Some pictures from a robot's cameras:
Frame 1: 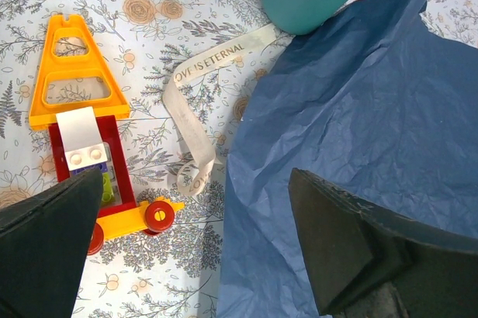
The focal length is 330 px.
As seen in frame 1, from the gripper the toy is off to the left.
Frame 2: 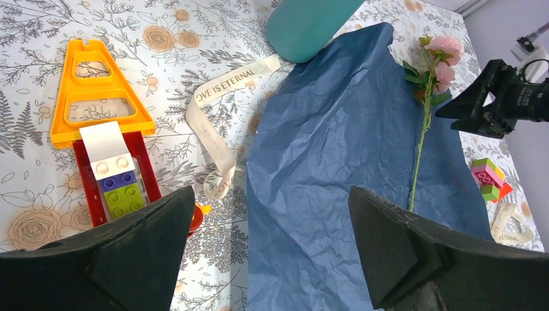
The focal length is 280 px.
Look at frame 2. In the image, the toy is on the left.
